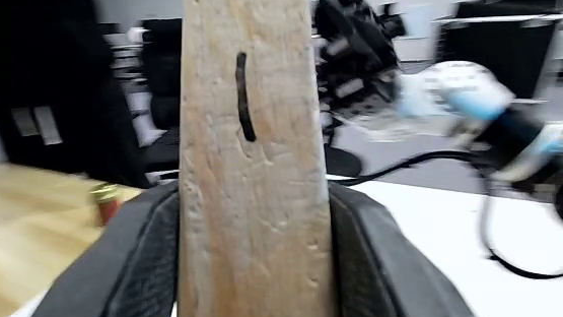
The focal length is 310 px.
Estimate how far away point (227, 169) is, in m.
0.081
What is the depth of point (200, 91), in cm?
8.5
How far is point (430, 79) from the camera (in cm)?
27.5
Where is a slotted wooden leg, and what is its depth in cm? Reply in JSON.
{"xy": [255, 97], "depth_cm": 8.3}
